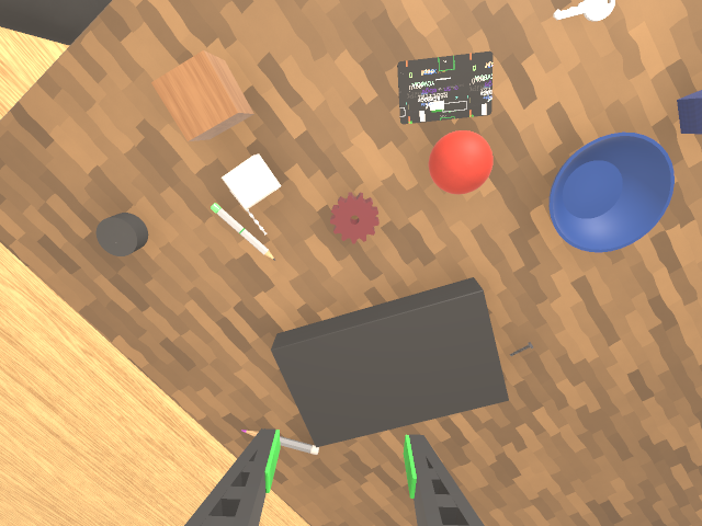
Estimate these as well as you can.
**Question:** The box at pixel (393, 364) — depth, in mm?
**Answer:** 416

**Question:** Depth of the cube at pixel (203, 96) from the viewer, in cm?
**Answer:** 31.2

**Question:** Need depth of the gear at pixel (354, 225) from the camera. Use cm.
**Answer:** 37.9

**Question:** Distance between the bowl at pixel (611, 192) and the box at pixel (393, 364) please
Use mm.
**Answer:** 282

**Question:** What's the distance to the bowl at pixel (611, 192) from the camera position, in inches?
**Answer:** 14.9

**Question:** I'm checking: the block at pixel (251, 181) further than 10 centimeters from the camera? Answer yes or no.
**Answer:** yes

